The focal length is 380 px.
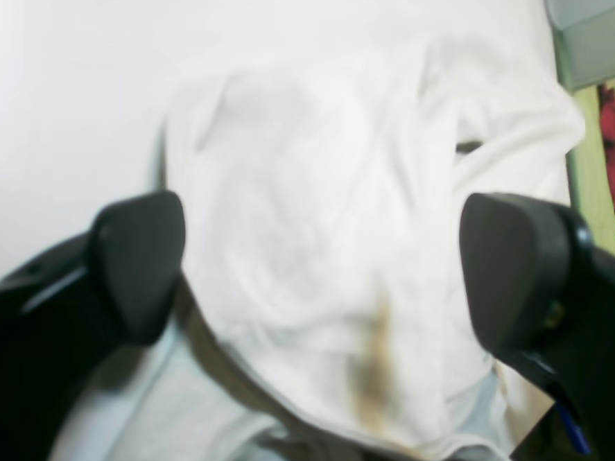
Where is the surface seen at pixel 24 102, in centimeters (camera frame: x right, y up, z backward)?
(-8.5, 3.8, -11.8)

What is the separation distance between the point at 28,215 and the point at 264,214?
7.6cm

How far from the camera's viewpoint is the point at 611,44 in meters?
0.59

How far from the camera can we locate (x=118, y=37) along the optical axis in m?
0.14

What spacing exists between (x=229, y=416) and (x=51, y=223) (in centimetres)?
8.9

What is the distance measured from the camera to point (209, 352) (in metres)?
0.14

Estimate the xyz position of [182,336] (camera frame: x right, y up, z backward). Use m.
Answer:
(-0.045, -0.038, -0.137)

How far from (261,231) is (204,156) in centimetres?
3.7

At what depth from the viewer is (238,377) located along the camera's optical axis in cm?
14.4

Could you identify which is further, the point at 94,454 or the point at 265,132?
the point at 265,132

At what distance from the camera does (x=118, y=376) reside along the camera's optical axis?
12.5cm

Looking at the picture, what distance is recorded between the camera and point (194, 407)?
0.440 feet

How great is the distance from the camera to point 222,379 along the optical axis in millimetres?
141

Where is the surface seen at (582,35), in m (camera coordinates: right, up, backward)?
(0.462, 0.327, -0.611)

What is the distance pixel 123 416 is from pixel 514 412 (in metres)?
0.32

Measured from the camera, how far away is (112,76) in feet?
0.44

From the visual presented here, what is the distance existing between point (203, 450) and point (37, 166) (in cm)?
10.8

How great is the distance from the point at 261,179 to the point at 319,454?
12.3 cm

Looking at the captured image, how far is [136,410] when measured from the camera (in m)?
0.13
